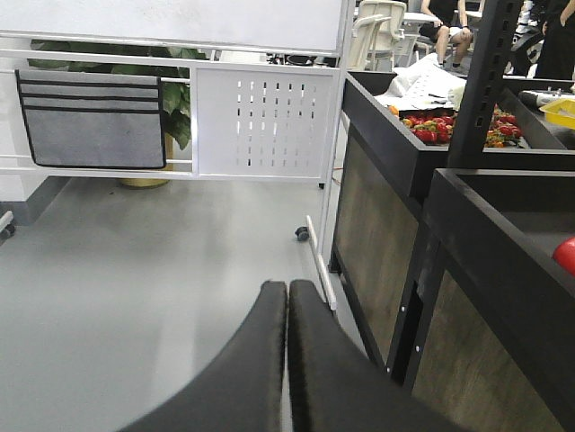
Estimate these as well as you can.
Compared with the surface at (293, 238), is the surface at (555, 182) closer to the camera?
[A] Yes [B] No
Answer: A
Please report the distance between the lens and the surface at (21, 181).
[A] 1.3 meters [B] 1.8 meters
Answer: B
Tell me the distance between the camera and the surface at (304, 199).
[A] 2.4 meters [B] 4.0 meters [C] 0.8 meters [D] 1.4 meters
Answer: A
Based on this photo, what's the distance between the surface at (293, 238) and the surface at (555, 182)?
[A] 1.3 meters [B] 0.8 meters [C] 2.3 meters
Answer: A
